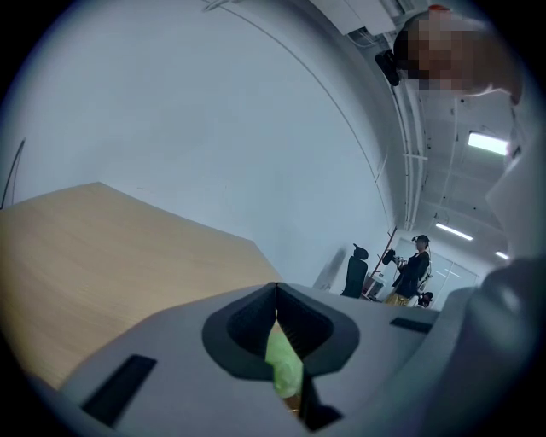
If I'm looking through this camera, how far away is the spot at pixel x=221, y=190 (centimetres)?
69.1
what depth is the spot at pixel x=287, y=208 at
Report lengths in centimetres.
95.0
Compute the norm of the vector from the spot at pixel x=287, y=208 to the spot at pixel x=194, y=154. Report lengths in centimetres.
68.7
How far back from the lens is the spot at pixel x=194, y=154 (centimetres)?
56.1
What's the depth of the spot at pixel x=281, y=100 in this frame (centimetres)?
65.0
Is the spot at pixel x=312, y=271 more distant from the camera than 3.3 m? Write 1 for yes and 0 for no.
0
